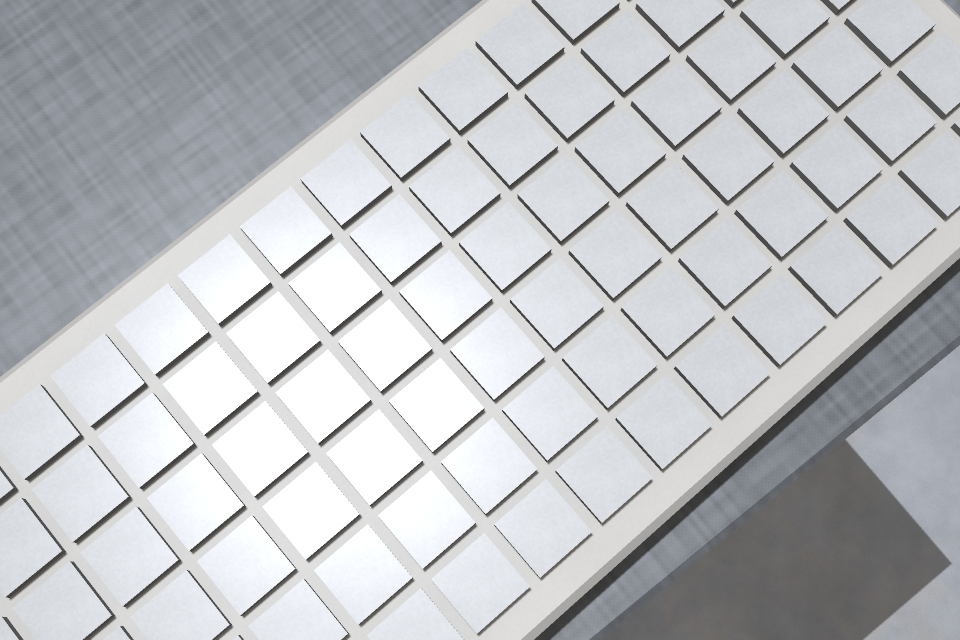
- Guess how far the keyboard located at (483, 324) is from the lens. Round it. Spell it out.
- thirty centimetres
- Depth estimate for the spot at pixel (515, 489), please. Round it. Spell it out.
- twenty-nine centimetres
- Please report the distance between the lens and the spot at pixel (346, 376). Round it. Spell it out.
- thirty centimetres
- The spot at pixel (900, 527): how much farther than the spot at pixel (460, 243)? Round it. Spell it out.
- sixty-one centimetres
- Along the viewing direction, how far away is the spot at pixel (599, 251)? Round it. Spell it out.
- thirty centimetres
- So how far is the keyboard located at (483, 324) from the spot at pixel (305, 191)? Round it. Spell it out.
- six centimetres
